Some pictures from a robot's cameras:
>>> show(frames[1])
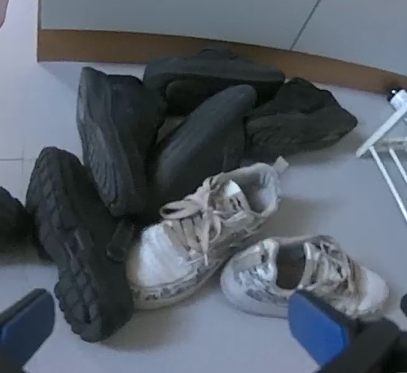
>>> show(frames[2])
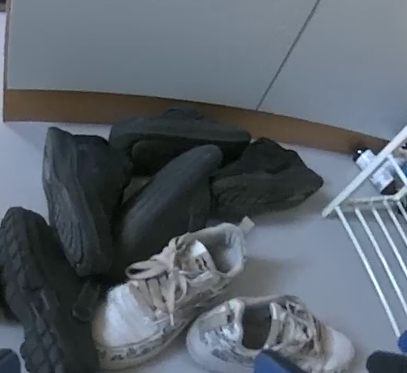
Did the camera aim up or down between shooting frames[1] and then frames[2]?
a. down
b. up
b
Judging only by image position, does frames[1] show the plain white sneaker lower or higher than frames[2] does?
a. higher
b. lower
a
